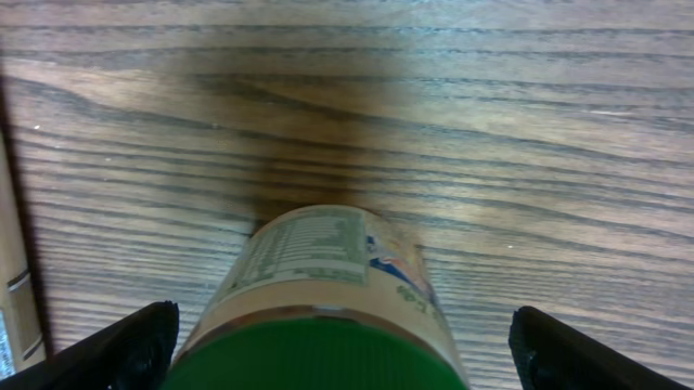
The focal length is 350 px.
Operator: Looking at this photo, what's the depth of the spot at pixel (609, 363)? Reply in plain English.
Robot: I'd say 63 mm.
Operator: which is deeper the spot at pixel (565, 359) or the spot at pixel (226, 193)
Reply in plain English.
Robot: The more distant is the spot at pixel (226, 193).
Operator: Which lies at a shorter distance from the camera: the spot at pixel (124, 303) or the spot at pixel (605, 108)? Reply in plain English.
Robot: Pretty sure it's the spot at pixel (605, 108).
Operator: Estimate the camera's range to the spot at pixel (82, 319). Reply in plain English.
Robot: Its depth is about 135 mm.
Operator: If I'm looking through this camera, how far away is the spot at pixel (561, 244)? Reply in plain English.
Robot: Its depth is about 122 mm.
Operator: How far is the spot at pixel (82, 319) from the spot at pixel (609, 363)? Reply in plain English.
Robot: Looks like 167 mm.
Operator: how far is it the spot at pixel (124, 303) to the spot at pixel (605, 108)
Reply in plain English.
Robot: Best guess: 180 mm.
